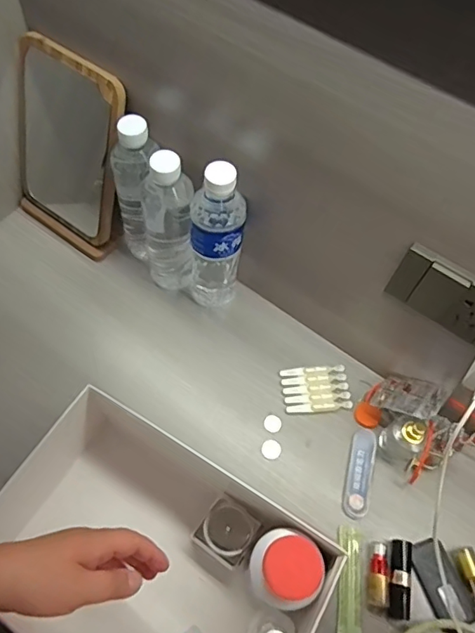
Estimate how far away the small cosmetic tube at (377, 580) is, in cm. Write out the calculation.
Opposite edges: (377, 541), (377, 610)
Physical size ≈ 7.3 cm
Apparent size = 610 − 541 = 69 px
Focal length ≈ 510 px
Depth = focal length × physical size ÷ apparent size = 510 × 7.3 ÷ 69 = 54.0 cm
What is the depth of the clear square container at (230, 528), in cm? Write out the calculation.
Opposite edges: (244, 507), (210, 556)
Physical size ≈ 6.3 cm
Apparent size = √((244 − 210)² + (556 − 507)²) = 60 px
Depth = focal length × physical size ÷ apparent size = 510 × 6.3 ÷ 60 = 53.5 cm
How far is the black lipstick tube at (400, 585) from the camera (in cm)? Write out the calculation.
Opposite edges: (400, 539), (398, 621)
Physical size ≈ 8.6 cm
Apparent size = √((400 − 398)² + (621 − 539)²) = 82 px
Depth = focal length × physical size ÷ apparent size = 510 × 8.6 ÷ 82 = 53.5 cm
